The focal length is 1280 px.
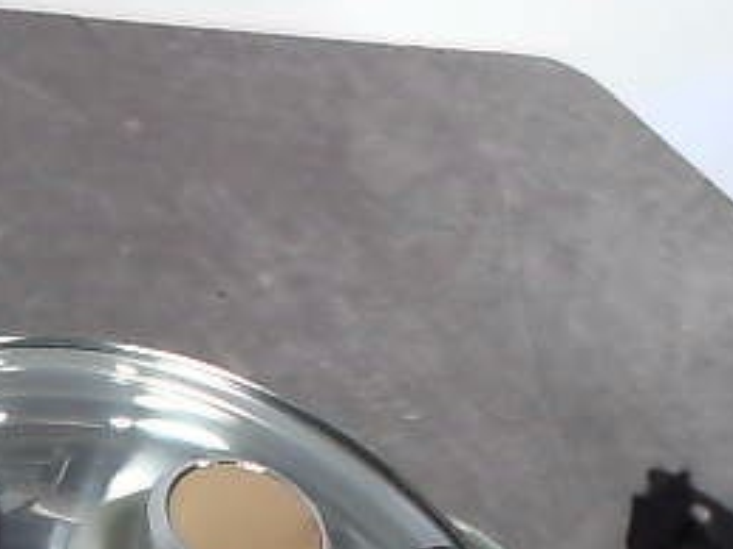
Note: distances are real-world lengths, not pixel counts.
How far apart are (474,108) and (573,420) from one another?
14.28 inches

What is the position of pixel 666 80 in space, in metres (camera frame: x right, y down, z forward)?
(0.308, -0.200, 1.332)

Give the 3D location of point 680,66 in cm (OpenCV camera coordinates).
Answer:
(32.1, -21.4, 132.9)

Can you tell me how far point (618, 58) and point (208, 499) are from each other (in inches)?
41.12

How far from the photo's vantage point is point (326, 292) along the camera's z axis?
73.7 centimetres

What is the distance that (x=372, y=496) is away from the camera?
1.336ft

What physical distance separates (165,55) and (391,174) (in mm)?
178

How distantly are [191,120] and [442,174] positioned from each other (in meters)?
0.193

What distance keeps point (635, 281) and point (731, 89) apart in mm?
581

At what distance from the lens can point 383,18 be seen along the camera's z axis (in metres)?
1.057

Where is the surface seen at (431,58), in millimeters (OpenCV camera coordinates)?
(55, -183, 1085)

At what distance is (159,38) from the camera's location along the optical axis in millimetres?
903

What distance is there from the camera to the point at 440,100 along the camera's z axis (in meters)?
1.018

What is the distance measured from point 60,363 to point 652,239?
2.158ft

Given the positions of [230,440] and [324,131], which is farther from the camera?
[324,131]

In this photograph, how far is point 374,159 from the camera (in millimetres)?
891

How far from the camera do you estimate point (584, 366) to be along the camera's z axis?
791mm

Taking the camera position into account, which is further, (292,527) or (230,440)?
(230,440)

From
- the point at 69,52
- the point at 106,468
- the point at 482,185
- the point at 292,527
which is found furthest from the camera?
the point at 482,185

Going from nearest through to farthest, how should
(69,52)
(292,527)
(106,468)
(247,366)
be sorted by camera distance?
(292,527) < (106,468) < (247,366) < (69,52)

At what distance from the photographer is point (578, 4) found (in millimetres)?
1178

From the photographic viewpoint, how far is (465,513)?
639 mm

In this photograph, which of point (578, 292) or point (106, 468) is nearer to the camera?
point (106, 468)
